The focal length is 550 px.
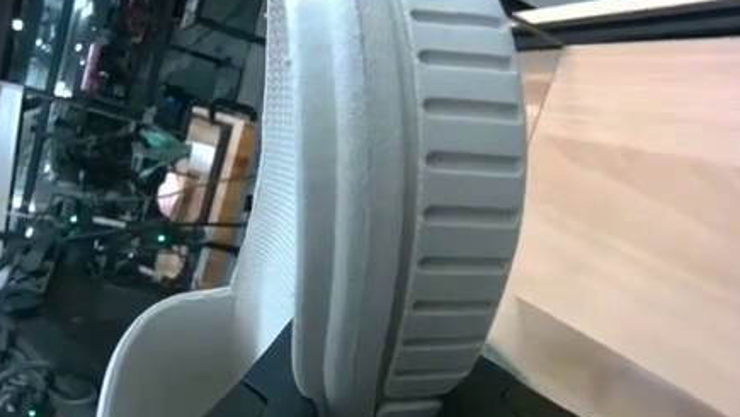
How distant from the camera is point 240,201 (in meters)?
1.57

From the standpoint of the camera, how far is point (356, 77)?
0.220ft

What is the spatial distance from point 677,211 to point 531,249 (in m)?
0.11

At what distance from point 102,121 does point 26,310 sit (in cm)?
440.3

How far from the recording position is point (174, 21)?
4278 mm

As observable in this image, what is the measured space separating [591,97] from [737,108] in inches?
4.11

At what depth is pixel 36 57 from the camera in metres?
4.10

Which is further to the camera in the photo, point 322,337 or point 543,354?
point 543,354

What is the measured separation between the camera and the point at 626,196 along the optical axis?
1.226 ft

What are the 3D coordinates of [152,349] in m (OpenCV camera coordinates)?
(-0.078, 0.051, 0.190)

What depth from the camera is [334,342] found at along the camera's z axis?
69 millimetres

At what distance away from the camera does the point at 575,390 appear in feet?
1.39

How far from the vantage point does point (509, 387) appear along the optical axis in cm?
7.4

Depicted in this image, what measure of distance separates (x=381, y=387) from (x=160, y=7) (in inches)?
187.94

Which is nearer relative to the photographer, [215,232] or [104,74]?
[215,232]

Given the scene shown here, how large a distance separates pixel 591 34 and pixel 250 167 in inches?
48.22

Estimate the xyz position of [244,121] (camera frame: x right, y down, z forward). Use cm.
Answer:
(-36.4, -24.9, 157.5)

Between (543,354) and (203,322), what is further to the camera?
(543,354)

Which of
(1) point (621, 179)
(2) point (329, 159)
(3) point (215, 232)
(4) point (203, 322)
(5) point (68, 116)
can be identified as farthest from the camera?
(5) point (68, 116)

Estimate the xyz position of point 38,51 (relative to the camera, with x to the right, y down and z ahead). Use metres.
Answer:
(-2.570, -1.217, 4.098)

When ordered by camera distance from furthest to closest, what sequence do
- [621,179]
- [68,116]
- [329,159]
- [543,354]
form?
1. [68,116]
2. [543,354]
3. [621,179]
4. [329,159]

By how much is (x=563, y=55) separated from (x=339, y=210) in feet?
1.42

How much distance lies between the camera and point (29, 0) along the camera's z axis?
399.7 centimetres
